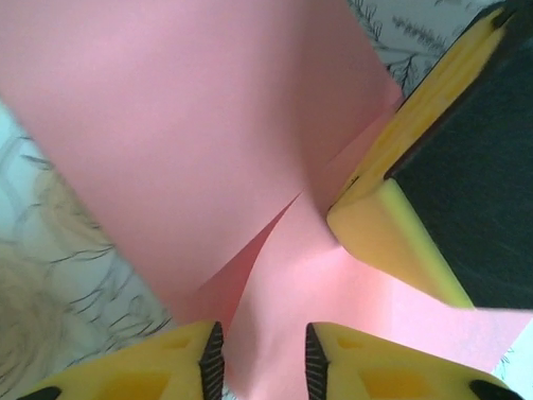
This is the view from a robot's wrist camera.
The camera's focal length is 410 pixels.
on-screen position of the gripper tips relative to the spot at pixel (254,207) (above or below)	below
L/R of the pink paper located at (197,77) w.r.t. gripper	left
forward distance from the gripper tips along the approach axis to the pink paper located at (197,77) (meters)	0.04
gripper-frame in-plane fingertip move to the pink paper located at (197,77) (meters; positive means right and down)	-0.02, -0.05
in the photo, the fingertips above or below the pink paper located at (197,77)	below
